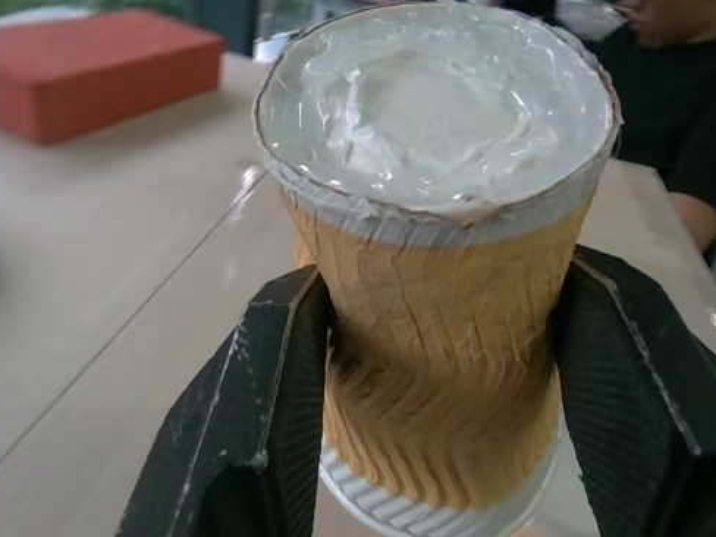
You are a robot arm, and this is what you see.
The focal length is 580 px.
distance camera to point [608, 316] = 7.2 cm
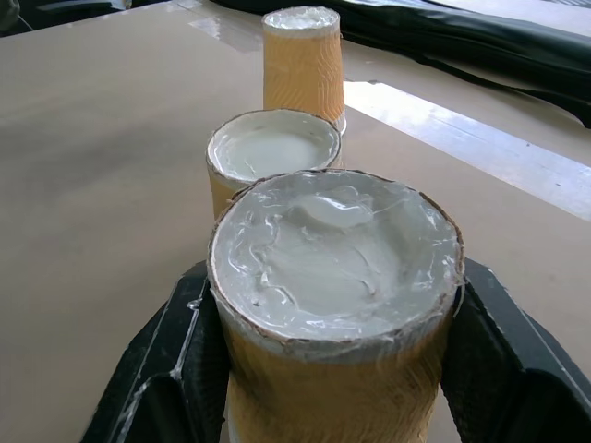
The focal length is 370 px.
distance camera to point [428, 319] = 6.4 cm
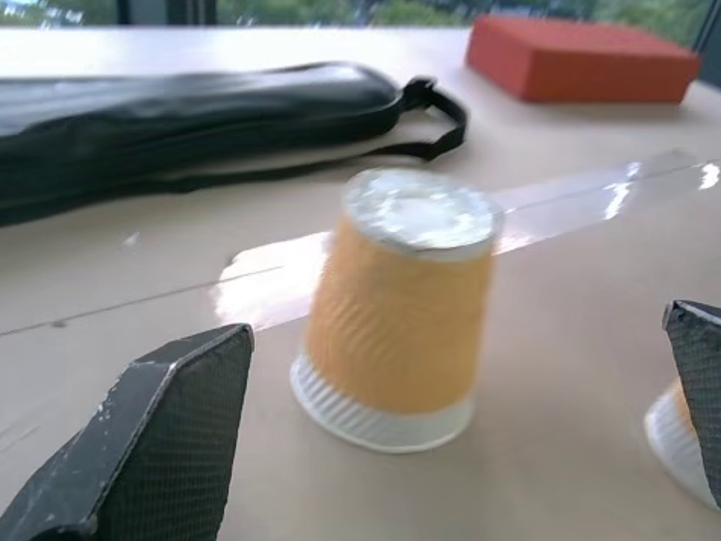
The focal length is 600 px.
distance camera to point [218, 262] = 31.4 cm
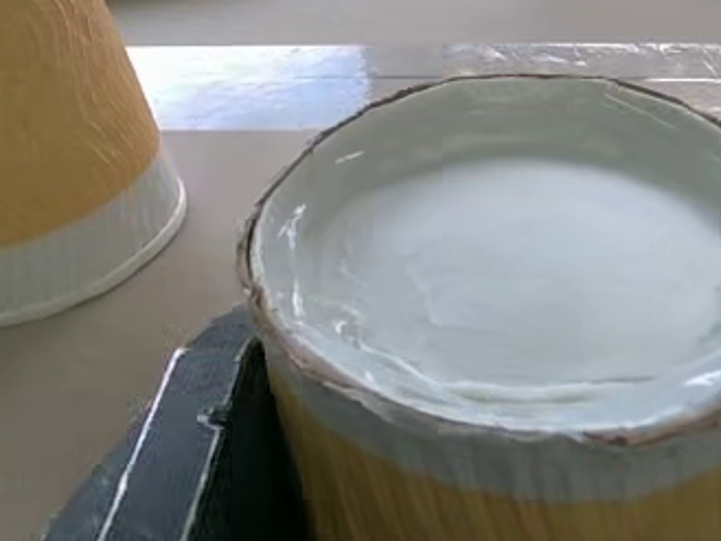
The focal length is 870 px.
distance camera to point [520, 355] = 6.9 cm
